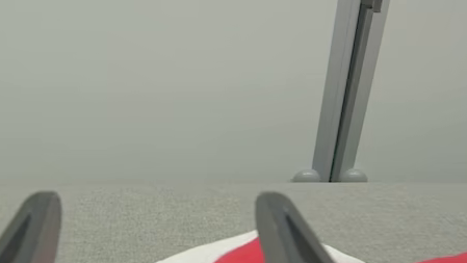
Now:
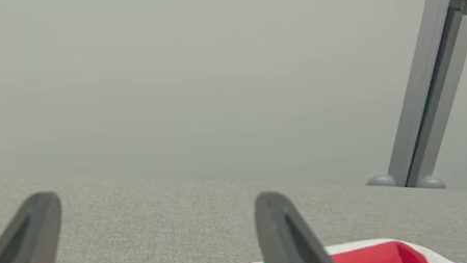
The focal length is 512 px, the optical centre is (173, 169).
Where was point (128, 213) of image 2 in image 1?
hidden
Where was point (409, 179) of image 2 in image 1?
[332, 173]
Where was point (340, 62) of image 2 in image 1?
[261, 61]
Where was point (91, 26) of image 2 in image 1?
[8, 30]
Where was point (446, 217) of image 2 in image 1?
[355, 211]
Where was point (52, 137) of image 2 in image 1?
out of view
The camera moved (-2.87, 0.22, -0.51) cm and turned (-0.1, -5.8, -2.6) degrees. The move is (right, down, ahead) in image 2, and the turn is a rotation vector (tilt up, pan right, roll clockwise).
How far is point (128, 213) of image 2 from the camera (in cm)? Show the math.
Match in image 1: hidden, so can't triangulate
Depth by eye ≈ 40.7 cm
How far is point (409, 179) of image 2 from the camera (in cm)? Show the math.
Match in image 1: (332, 173)
Lens distortion: small
Without the rotation = (332, 173) rotated by (0.1, 5.8, 2.6) degrees = (391, 181)
Disparity in x = 391 - 409 = -18 px
Pixels from centre = 391 - 173 = 218 px
Depth = (focal length × move right - pixels from centre × move ahead) / disparity = (512 × (-2.87) - 218 × (-0.51)) / (-18) = (-1469.44 - (-111.18)) / (-18) = -1358.26 / (-18) = 75.5 cm
